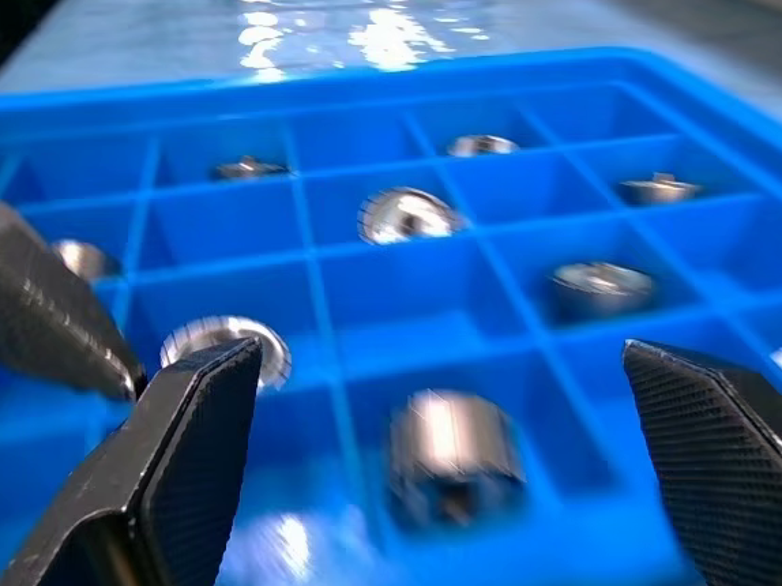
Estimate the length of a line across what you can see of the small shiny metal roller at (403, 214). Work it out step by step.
Physical span ~ 3.4 cm
Opposite edges: (359, 220), (451, 208)
Apparent span = sqrt((451 - 359)**2 + (220 - 208)**2) = 93 px
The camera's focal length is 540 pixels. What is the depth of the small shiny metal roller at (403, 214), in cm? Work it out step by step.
Distance from the camera = focal length * physical span / apparent span = 540 * 3.4 / 93 = 19.7 cm
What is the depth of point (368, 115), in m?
0.23
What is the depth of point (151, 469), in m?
0.06
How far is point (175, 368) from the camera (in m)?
0.08
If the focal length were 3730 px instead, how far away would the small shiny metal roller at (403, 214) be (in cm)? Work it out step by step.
Distance from the camera = focal length * physical span / apparent span = 3730 * 3.4 / 93 = 136.4 cm
